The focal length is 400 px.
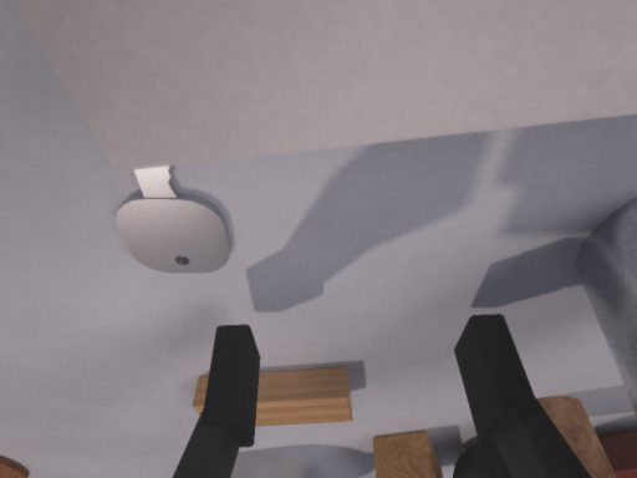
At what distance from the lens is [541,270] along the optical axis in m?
0.120

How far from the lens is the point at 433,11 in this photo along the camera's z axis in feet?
0.090

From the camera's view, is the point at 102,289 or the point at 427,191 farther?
the point at 102,289

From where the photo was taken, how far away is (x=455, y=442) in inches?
8.96

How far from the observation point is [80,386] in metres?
0.174

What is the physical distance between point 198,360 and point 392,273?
0.088m

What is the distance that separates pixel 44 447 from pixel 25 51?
0.243 m

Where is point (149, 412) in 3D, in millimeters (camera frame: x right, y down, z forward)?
(-83, 85, 195)

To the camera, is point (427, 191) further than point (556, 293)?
No

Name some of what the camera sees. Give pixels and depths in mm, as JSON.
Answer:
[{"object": "bowl", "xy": [621, 452], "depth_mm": 194}, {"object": "key", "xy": [173, 227], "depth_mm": 103}, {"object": "block", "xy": [296, 396], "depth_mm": 155}]

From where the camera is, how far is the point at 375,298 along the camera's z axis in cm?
12.9

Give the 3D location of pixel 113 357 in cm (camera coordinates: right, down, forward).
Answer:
(-8.0, 4.7, 15.6)

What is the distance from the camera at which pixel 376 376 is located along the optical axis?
169 mm

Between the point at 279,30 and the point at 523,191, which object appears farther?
the point at 523,191

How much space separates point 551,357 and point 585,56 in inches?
6.30

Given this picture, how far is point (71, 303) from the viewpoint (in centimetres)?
13.1

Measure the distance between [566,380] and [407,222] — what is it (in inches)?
4.95

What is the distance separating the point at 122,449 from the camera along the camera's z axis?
0.234m
